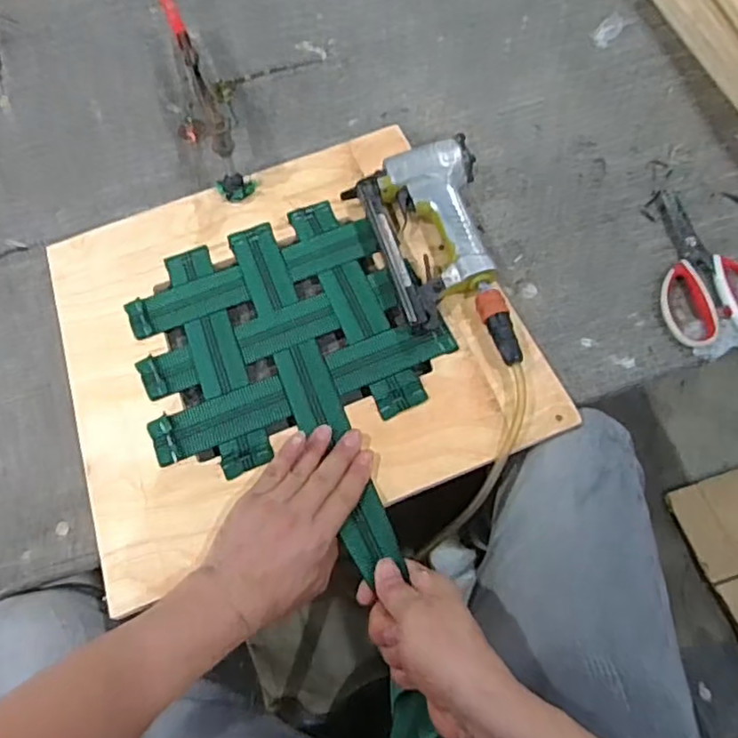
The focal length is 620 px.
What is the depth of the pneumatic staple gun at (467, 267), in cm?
61.8
